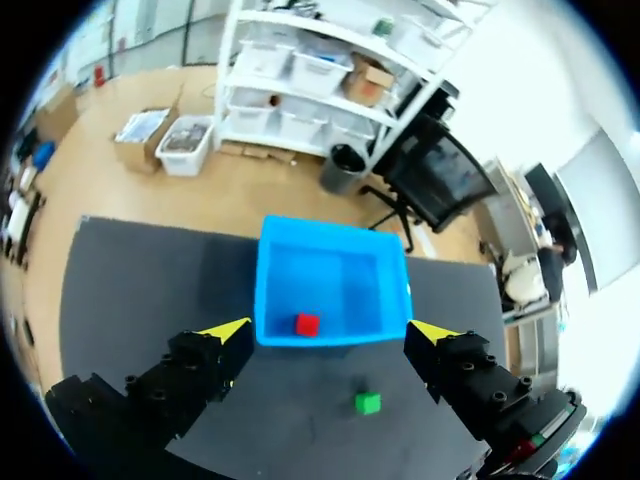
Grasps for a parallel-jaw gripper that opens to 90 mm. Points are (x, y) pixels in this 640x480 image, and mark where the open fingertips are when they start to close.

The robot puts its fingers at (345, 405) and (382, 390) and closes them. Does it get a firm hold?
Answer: Yes

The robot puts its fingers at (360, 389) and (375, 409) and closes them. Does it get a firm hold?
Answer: Yes

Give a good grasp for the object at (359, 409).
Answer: [[364, 418], [365, 383]]

